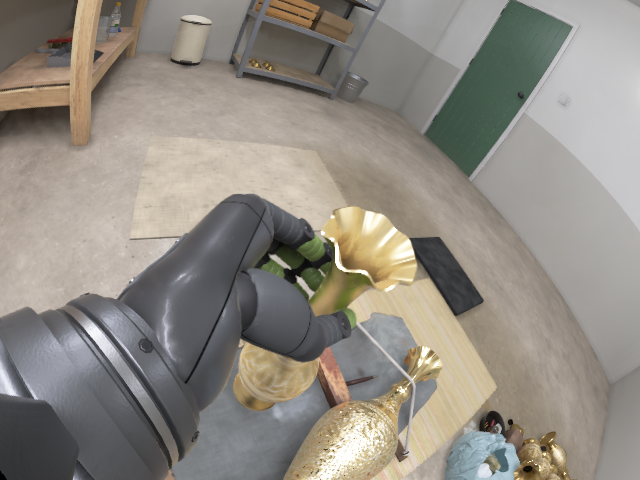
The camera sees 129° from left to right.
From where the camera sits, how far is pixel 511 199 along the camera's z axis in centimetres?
217.6

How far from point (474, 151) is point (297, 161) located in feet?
6.921

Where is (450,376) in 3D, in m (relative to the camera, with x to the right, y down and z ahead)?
(0.418, 0.437, 0.768)

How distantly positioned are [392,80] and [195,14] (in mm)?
2226

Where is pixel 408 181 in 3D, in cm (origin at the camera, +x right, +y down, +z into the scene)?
(55.4, -36.6, 168.8)

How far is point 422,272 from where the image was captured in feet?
3.559

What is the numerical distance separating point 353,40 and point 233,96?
1.590 m

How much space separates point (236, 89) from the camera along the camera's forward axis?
5.407 feet

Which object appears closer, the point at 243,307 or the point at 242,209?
the point at 243,307

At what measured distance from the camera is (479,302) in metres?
1.085

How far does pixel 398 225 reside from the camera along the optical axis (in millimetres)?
1253

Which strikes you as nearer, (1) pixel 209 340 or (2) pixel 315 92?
(1) pixel 209 340

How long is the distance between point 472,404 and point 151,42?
2.965m

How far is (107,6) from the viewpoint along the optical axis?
1.178 m

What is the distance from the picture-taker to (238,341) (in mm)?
88

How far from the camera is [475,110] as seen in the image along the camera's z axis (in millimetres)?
2382

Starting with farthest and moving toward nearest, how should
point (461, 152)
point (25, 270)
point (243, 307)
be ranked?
point (461, 152) > point (25, 270) > point (243, 307)

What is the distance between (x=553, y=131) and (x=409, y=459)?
8.648 feet

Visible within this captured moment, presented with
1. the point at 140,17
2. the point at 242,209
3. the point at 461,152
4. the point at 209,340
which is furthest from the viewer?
the point at 461,152

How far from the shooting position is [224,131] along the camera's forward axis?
1204 millimetres

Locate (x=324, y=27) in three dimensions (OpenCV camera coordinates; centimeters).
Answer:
(3.6, -169.9, 182.2)

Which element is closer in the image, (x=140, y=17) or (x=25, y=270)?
(x=25, y=270)

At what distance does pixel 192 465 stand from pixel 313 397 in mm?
267
